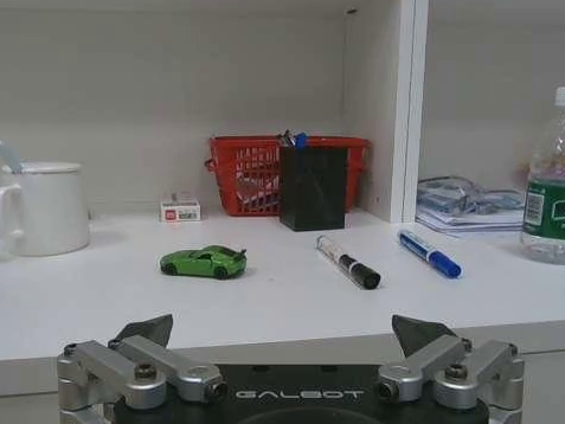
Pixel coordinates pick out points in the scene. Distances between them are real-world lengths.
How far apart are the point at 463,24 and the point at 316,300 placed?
72.7 cm

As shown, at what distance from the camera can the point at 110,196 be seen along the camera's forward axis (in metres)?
0.825

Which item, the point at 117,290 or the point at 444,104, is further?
the point at 444,104

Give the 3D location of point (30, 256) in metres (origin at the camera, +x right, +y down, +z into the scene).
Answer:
(-0.274, 0.048, 0.489)

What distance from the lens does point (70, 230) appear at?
1.658 feet

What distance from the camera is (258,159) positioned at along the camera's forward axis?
677 millimetres

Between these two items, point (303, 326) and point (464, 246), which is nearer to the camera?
point (303, 326)

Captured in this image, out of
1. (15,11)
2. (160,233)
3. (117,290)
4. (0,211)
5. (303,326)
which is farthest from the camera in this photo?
(15,11)

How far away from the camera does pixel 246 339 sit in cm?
31.0

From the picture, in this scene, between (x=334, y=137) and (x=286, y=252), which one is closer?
(x=286, y=252)

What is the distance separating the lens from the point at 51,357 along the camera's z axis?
279 mm

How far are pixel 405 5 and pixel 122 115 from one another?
1.604 ft

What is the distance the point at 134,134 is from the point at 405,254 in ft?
1.729

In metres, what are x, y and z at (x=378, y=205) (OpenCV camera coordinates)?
(0.146, -0.010, 0.720)

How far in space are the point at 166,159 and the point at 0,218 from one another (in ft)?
1.297

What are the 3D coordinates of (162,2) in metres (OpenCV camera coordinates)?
(-0.187, -0.326, 0.717)

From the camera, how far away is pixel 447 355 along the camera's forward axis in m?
0.143

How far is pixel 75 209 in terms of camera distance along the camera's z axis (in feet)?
1.681

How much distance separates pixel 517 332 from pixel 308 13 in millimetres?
643

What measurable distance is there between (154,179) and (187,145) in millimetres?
87

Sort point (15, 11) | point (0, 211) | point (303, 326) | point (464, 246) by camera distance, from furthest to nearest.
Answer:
point (15, 11)
point (464, 246)
point (0, 211)
point (303, 326)

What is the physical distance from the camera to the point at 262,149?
67.1 centimetres

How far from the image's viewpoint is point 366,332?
12.78 inches
